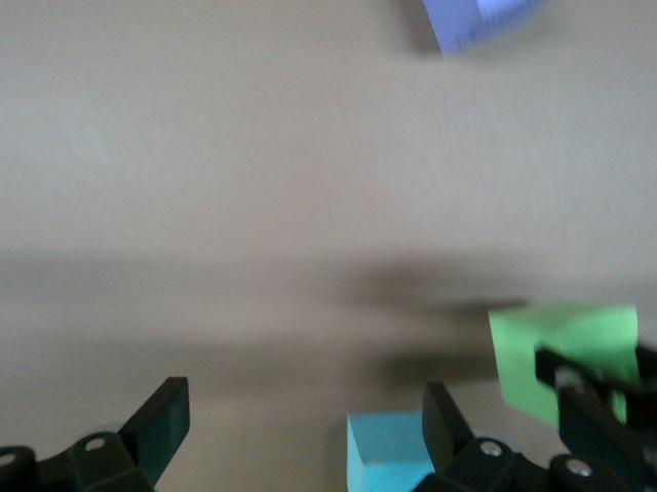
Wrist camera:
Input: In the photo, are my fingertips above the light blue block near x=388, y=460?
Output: Yes
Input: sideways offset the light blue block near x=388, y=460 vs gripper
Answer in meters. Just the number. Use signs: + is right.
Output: 0.046
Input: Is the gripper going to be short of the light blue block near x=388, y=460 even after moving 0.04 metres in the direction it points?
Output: Yes
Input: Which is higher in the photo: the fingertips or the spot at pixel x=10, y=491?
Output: The fingertips
